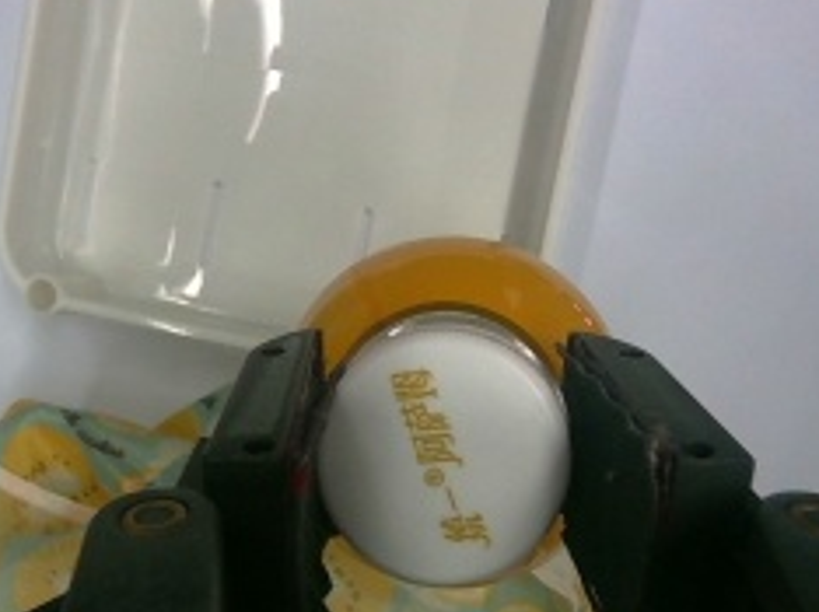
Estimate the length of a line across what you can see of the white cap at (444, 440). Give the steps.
Physical span: about 3.4 cm
Edges: (444, 316), (444, 582)
Span in the image = 582 - 316 = 266 px
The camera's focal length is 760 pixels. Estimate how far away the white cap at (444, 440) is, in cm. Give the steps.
Distance = focal length * physical span / span in the image = 760 * 3.4 / 266 = 9.7 cm
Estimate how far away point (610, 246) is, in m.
0.301
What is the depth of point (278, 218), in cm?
31.2
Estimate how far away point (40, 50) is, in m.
0.283
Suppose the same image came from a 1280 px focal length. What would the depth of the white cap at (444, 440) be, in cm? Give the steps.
Distance = focal length * physical span / span in the image = 1280 * 3.4 / 266 = 16.4 cm
